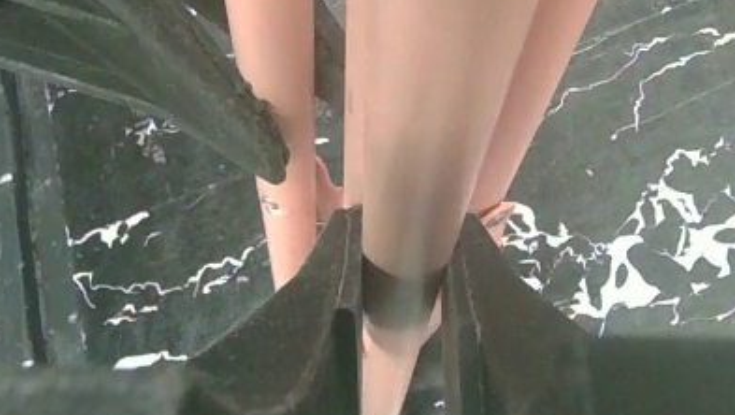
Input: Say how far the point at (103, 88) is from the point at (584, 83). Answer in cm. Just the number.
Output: 22.8
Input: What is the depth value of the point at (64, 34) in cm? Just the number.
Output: 15.9
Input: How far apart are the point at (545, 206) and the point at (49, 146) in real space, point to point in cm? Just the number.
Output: 25.4
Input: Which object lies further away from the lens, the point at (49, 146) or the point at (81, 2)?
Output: point at (49, 146)
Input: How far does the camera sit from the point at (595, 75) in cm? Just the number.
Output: 33.2
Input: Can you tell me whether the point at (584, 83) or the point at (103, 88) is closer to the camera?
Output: point at (103, 88)
